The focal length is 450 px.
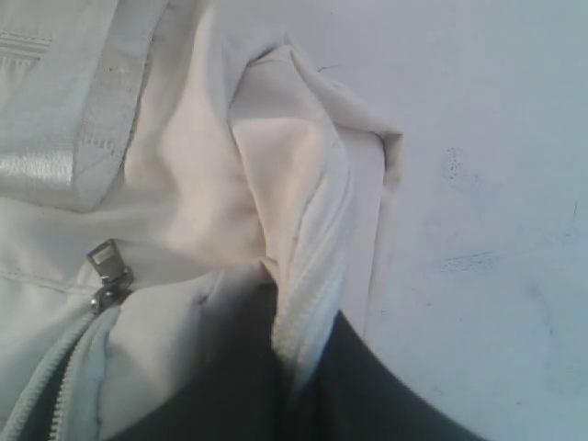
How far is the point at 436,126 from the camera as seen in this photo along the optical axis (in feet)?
0.802

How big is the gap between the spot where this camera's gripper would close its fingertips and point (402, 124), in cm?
16.1

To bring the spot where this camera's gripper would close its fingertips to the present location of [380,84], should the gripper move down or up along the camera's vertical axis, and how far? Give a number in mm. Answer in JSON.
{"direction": "up", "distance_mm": 96}

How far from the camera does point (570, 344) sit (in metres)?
0.234

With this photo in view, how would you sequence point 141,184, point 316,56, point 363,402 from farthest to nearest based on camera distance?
point 316,56, point 141,184, point 363,402

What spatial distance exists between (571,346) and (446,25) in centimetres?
17.8

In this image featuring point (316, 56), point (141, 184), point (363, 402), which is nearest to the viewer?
point (363, 402)

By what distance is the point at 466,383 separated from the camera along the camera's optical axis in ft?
0.822

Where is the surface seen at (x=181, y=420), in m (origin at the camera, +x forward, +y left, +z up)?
(0.062, 0.015, -0.030)

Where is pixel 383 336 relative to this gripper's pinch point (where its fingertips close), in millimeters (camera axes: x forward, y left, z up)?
(141, -52, -46)

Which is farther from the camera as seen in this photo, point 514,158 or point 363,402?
point 514,158

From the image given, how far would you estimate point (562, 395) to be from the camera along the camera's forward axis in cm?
23.7

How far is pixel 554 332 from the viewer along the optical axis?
236 millimetres

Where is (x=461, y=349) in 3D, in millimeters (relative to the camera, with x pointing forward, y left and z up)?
(250, -92, -81)

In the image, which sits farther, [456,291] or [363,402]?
[456,291]

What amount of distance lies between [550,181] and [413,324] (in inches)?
4.10

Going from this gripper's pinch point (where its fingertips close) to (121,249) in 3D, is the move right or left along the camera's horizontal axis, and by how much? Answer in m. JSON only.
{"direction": "left", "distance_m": 0.073}

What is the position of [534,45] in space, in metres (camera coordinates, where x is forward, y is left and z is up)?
(0.229, -0.121, 0.078)

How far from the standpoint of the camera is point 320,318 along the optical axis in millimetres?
97

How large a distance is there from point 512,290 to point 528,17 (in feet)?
0.457

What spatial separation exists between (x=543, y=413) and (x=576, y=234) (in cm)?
9.6

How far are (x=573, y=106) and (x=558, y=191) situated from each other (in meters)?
0.043

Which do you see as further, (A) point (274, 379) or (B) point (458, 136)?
(B) point (458, 136)

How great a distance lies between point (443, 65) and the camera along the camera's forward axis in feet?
0.792

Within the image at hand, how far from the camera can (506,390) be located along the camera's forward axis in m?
0.245

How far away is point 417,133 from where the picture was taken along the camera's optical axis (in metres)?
0.248

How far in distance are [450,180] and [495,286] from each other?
61 mm
